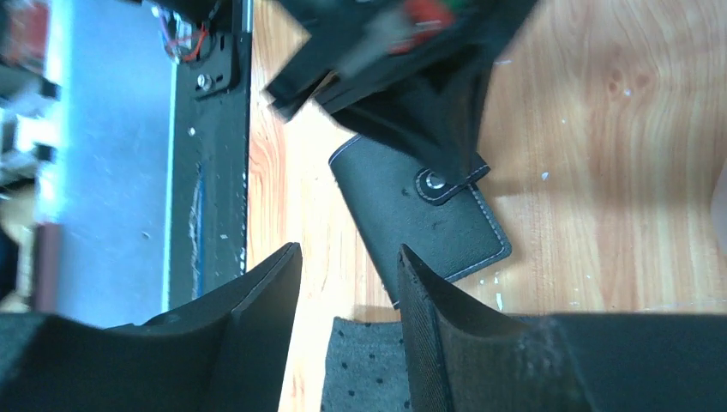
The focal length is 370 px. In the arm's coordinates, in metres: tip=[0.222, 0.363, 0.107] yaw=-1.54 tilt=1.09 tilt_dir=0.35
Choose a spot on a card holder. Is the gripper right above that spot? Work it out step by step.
Card holder: at (450, 231)
Spot straight below the gripper: (426, 252)
Gap right in the image ≈ 0.021 m
Gap up in the image ≈ 0.011 m
Image right, in the arm's axes = (cos(yaw), sin(yaw)) = (cos(-1.54), sin(-1.54)) = (0.031, -1.000)
Image up, in the arm's axes = (-sin(yaw), cos(yaw)) = (1.000, 0.031)
Move = gap right * image right + gap up * image up = 0.021 * (0.031, -1.000) + 0.011 * (1.000, 0.031) = (0.012, -0.021) m
New position = tip + move = (0.222, 0.363) + (0.012, -0.021) = (0.234, 0.342) m
Distance to move = sqrt(0.012^2 + (-0.021)^2) = 0.024 m
Lined up (within 0.02 m)? 0.024 >= 0.02, so no
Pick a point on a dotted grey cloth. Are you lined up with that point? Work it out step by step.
Dotted grey cloth: at (367, 379)
Spot straight below the gripper: (426, 252)
Gap right in the image ≈ -0.038 m
Gap up in the image ≈ -0.079 m
Image right, in the arm's axes = (cos(yaw), sin(yaw)) = (cos(-1.54), sin(-1.54)) = (0.031, -1.000)
Image up, in the arm's axes = (-sin(yaw), cos(yaw)) = (1.000, 0.031)
Move = gap right * image right + gap up * image up = -0.038 * (0.031, -1.000) + (-0.079) * (1.000, 0.031) = (-0.080, 0.036) m
New position = tip + move = (0.222, 0.363) + (-0.080, 0.036) = (0.142, 0.399) m
Distance to move = sqrt((-0.080)^2 + 0.036^2) = 0.088 m
Lined up (within 0.02 m)? 0.088 >= 0.02, so no
